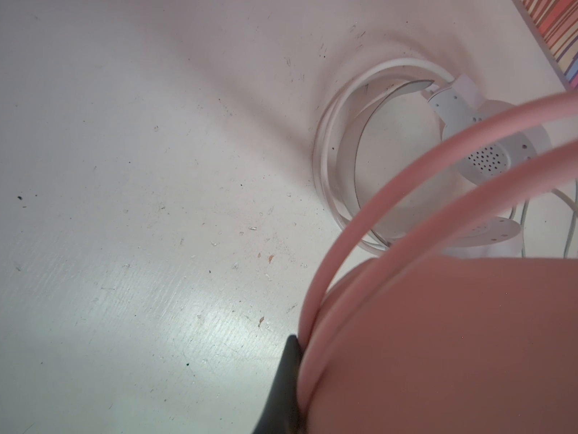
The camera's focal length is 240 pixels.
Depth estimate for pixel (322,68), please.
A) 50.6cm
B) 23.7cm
B

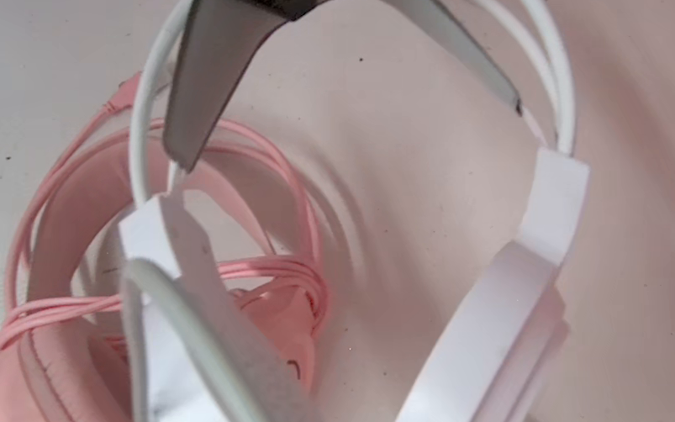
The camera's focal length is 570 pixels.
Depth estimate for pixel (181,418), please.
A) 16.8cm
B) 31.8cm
A

